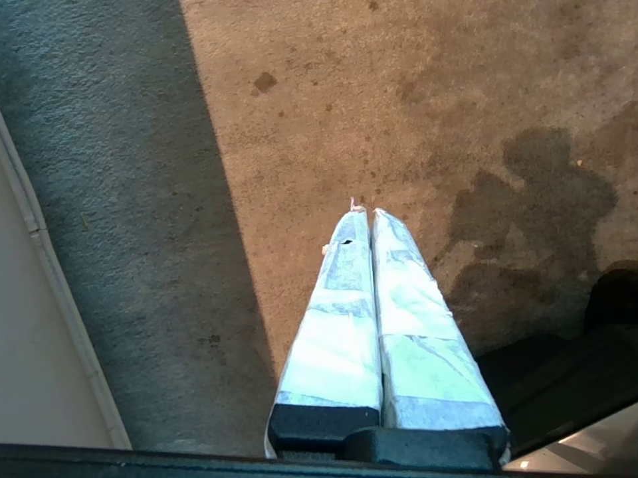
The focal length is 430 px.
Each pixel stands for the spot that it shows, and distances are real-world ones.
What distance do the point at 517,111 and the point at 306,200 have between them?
0.258 metres

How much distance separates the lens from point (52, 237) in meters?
0.545

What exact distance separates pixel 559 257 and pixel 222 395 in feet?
1.563

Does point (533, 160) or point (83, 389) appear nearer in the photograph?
point (83, 389)

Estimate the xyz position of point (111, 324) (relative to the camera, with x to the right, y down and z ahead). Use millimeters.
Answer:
(-275, 114, 575)

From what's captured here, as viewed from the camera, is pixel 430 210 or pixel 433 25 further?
pixel 430 210

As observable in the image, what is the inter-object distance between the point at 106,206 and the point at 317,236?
0.854 feet

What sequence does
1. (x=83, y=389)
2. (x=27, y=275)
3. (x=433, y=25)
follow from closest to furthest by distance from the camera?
1. (x=27, y=275)
2. (x=83, y=389)
3. (x=433, y=25)

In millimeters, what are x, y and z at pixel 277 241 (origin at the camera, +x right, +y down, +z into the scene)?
(-52, 4, 534)

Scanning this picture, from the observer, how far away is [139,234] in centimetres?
53.9

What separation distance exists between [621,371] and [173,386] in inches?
20.66

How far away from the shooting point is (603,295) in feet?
1.645

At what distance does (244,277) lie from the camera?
54.8 centimetres

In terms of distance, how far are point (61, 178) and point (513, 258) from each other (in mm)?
556

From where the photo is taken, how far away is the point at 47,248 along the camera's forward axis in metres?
0.392

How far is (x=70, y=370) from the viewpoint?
390 millimetres

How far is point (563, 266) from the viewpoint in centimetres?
52.3

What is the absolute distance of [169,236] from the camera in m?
0.538

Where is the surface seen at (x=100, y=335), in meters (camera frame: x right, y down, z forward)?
(-0.292, 0.130, 0.579)

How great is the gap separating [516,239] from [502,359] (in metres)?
0.145

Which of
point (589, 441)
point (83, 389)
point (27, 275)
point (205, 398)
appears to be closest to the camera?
point (589, 441)

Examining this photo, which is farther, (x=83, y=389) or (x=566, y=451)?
(x=83, y=389)

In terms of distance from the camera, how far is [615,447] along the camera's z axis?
30.1 centimetres
